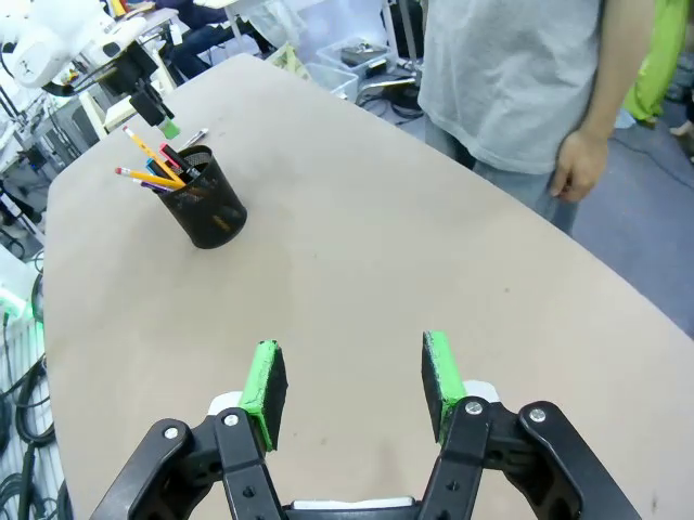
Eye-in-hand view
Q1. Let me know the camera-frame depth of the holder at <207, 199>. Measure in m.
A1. 0.410 meters

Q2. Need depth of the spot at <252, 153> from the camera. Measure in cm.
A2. 55.7 centimeters

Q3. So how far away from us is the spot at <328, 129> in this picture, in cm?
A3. 54.4 centimeters

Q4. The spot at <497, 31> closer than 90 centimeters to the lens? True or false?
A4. True

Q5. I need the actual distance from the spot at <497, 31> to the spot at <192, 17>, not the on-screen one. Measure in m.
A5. 2.491 meters

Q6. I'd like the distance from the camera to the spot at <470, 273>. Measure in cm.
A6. 35.7 centimeters

